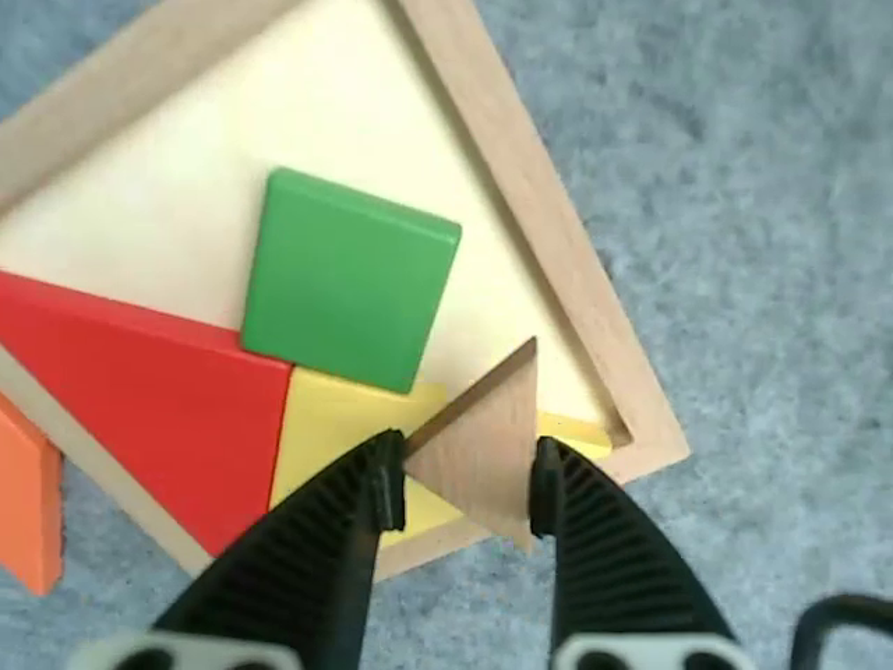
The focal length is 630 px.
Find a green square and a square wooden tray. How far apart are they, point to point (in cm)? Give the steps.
Green square: pixel (350, 279), depth ≈ 11.7 cm
Square wooden tray: pixel (558, 237), depth ≈ 11.3 cm
Offset across the image ≈ 3.9 cm
Depth offset = 11.7 - 11.3 = 0.4 cm
Straight-line distance = √(offset across the image² + depth offset²) = √(3.9² + 0.4²) = 3.9 cm
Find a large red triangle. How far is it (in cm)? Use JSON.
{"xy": [155, 392], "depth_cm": 12.9}
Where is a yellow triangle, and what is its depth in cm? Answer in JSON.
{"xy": [328, 440], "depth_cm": 13.3}
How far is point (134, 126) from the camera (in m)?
0.112
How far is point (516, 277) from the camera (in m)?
0.122
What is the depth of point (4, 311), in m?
0.122
